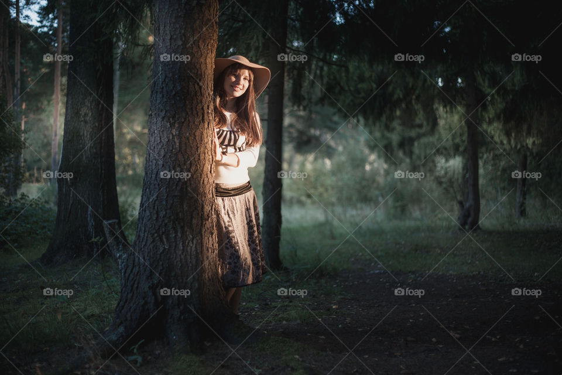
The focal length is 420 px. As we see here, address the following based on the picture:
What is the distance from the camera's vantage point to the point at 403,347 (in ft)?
11.8

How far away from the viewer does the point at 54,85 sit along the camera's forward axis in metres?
13.3

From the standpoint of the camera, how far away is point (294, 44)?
7.70 meters

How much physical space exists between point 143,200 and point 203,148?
63cm

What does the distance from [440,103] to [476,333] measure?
688 cm

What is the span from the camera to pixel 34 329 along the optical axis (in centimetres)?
361

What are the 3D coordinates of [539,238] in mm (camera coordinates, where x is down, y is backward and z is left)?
(956, -7797, -4822)

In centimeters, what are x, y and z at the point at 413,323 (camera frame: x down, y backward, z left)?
(141, -436, -138)

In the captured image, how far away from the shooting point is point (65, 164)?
6.39m

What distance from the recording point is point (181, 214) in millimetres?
3236

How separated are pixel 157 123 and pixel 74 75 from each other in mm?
4033

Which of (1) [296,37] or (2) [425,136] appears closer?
(1) [296,37]

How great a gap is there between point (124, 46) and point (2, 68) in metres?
4.32

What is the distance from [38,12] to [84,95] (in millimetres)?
1810

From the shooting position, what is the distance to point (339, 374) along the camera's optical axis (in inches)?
118

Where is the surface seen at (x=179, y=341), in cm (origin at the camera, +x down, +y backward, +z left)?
(114, -310, 75)

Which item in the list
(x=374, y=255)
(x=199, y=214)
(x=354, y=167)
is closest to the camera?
(x=199, y=214)

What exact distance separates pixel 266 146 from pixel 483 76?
4439 millimetres

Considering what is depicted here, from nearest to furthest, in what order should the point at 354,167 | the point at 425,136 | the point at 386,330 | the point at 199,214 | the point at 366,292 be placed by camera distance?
the point at 199,214
the point at 386,330
the point at 366,292
the point at 425,136
the point at 354,167

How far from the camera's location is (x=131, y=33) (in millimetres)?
5773

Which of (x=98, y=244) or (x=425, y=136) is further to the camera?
(x=425, y=136)

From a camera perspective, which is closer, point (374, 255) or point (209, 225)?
point (209, 225)

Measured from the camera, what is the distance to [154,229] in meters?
3.24
